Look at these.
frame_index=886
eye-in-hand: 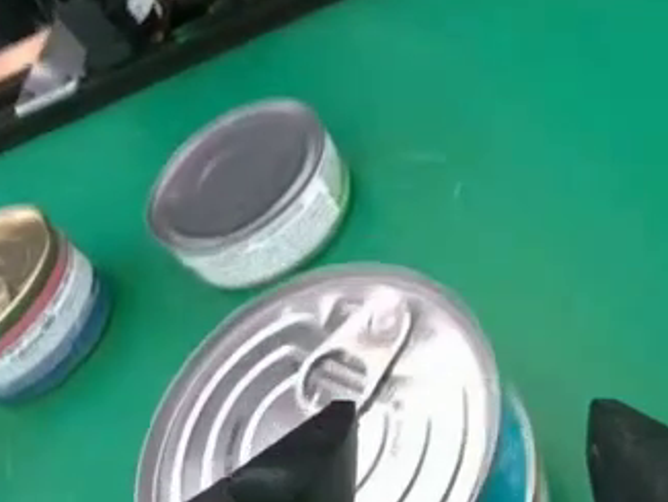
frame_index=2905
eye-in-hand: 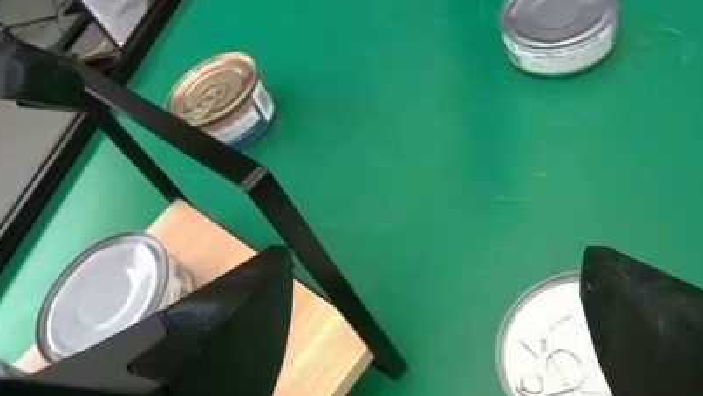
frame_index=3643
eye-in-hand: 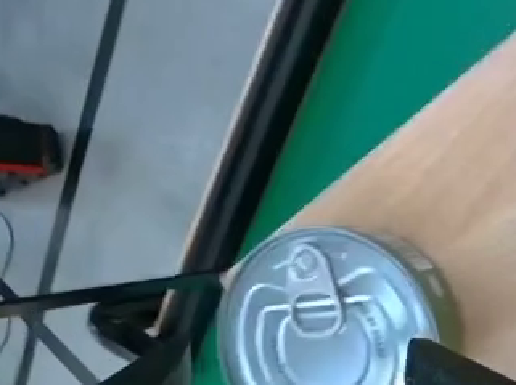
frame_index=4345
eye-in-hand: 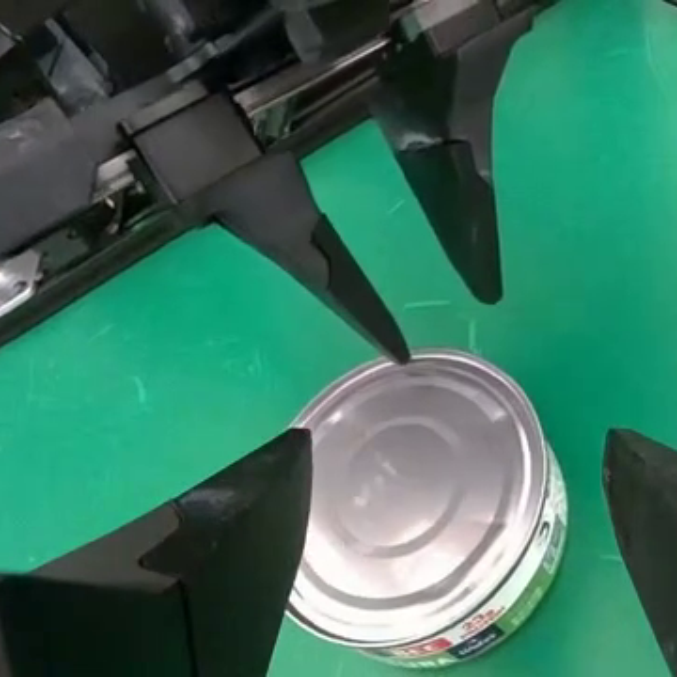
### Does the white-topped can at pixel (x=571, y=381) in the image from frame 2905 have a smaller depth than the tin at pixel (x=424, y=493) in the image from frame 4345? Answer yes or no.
No

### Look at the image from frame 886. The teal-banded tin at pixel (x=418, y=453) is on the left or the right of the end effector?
Left

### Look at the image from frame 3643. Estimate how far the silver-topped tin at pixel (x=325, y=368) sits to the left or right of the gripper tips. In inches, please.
Right 0.6 inches

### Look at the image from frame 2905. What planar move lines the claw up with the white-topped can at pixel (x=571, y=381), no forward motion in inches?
Right 3.0 inches / down 4.8 inches

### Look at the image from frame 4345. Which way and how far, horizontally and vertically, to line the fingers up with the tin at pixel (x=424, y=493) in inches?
Left 0.3 inches / down 1.4 inches

